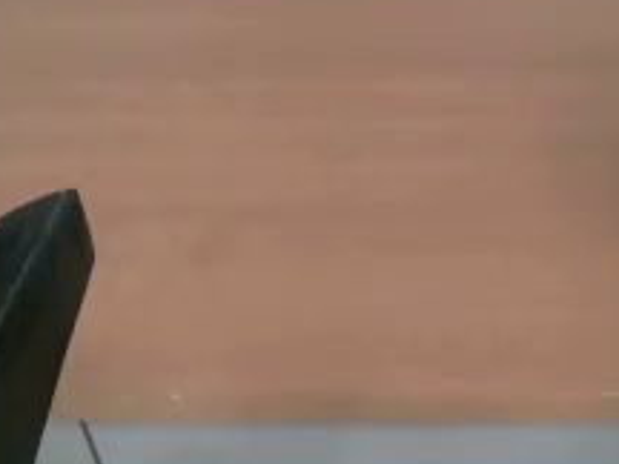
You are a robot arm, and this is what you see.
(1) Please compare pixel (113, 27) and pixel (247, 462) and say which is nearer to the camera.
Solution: pixel (247, 462)
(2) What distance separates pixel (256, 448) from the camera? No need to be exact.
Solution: roughly 40 cm
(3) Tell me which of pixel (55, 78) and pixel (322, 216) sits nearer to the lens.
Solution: pixel (322, 216)
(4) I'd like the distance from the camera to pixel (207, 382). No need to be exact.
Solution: roughly 39 cm
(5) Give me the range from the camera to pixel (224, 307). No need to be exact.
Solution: roughly 42 cm
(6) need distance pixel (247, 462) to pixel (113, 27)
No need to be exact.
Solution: roughly 33 cm
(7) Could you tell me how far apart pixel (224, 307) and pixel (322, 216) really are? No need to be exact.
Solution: roughly 8 cm
